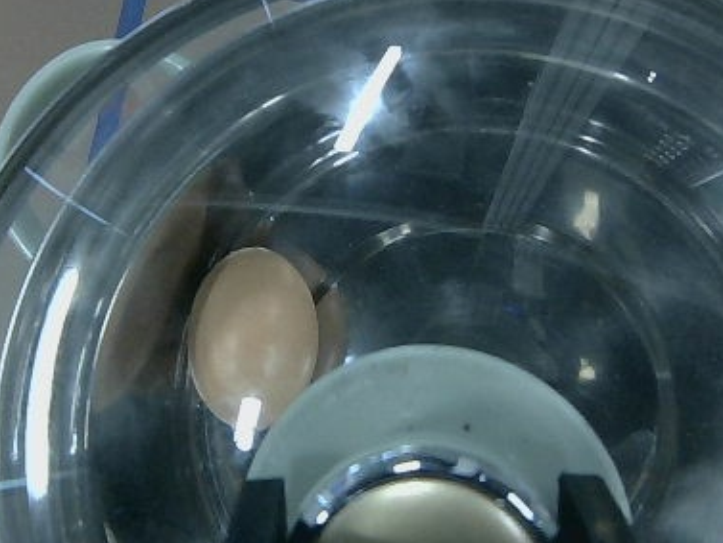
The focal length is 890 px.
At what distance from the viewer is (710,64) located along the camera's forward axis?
207 mm

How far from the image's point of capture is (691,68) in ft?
0.689

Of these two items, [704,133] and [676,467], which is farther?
[676,467]

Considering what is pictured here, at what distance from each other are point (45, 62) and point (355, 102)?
0.633 feet

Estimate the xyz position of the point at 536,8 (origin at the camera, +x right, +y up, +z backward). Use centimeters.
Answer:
(4.2, 6.3, -21.0)

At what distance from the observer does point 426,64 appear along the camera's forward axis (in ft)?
0.755

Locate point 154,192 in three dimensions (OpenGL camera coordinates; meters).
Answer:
(-0.055, 0.021, -0.235)

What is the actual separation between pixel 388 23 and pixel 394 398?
0.325 ft

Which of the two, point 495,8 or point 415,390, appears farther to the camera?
point 495,8

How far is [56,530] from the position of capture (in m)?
0.236

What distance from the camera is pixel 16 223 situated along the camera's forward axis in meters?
0.214

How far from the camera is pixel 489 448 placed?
0.517ft

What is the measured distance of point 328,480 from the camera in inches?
5.82

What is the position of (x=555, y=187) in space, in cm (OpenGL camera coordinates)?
(5.8, 2.5, -26.5)

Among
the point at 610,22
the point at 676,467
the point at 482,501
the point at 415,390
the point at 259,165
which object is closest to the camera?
the point at 482,501

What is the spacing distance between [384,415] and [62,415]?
0.112 m

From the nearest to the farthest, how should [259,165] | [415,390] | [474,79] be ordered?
[415,390], [474,79], [259,165]

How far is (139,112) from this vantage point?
21.9 centimetres

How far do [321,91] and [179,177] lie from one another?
4.5 cm

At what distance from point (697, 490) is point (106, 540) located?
17.3 centimetres

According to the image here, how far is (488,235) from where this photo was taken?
287 mm

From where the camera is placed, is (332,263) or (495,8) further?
(332,263)
